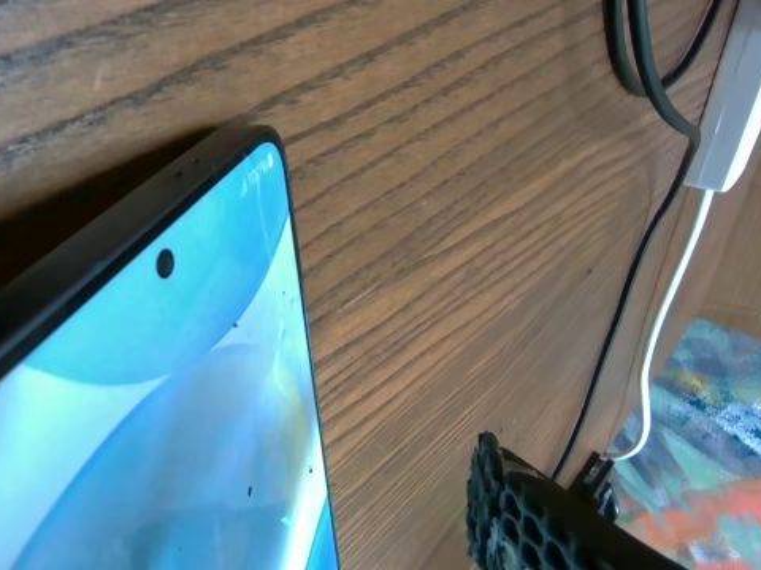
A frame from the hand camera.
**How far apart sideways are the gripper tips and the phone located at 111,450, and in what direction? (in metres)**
0.025 left

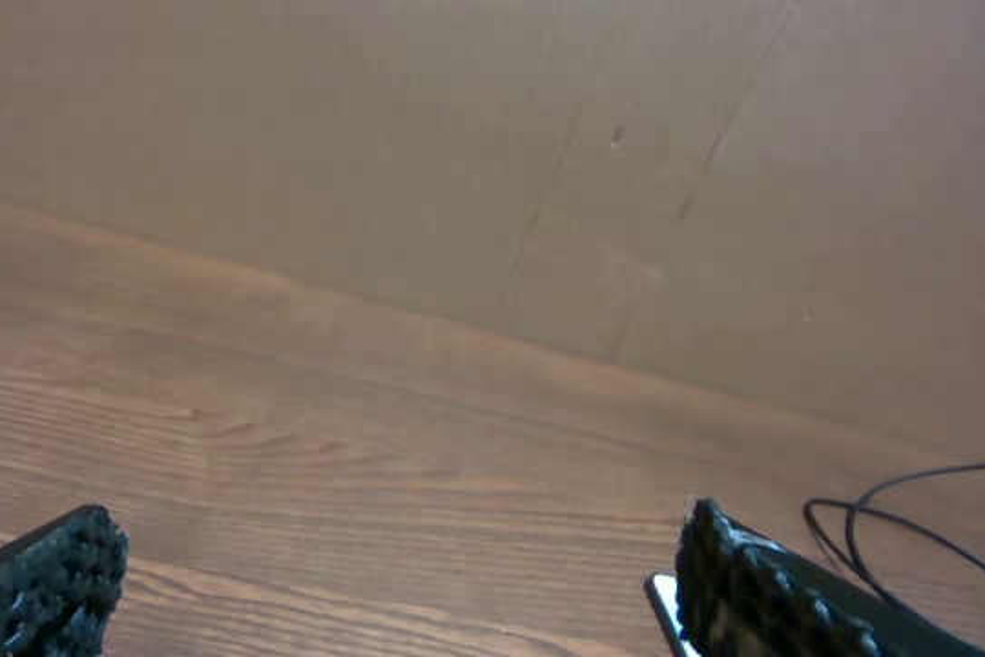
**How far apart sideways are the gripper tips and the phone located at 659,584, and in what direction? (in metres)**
0.158 right

